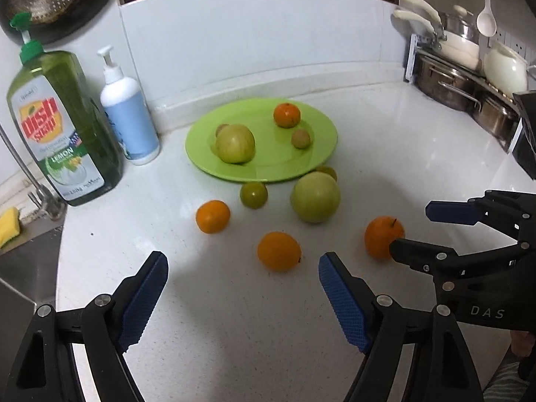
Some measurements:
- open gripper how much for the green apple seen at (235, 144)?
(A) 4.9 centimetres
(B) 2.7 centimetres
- (A) 4.9 centimetres
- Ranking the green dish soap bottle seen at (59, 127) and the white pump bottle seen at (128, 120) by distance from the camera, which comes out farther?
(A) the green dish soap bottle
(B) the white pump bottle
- (B) the white pump bottle
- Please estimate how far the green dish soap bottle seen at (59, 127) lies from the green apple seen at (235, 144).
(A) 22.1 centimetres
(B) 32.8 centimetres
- (A) 22.1 centimetres
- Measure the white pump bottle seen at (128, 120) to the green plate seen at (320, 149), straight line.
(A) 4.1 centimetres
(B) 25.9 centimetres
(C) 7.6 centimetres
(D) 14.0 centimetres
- (B) 25.9 centimetres
